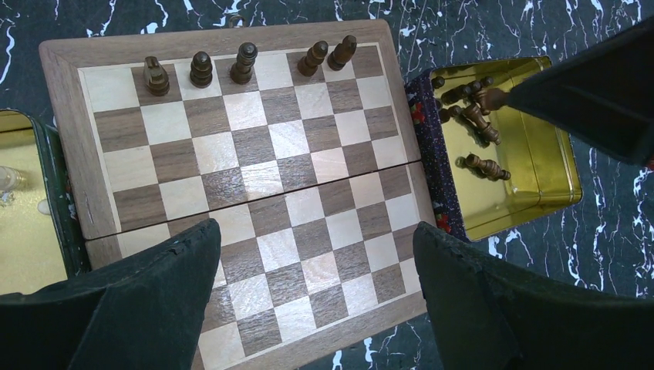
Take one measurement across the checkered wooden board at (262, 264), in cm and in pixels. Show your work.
Actual span ≈ 11.9 cm
Edge pixels: (247, 203), (282, 344)
Apparent span = √((282 - 247)² + (344 - 203)²) = 145 px
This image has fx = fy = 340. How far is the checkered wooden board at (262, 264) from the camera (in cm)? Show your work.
Distance from the camera = focal length · actual span / apparent span = 340 · 11.9 / 145 = 27.9 cm
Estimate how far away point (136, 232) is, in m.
0.24
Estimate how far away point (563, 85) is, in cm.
18.7
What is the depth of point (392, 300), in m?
0.31
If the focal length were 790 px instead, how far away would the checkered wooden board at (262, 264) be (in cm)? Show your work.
Distance from the camera = focal length · actual span / apparent span = 790 · 11.9 / 145 = 64.8 cm
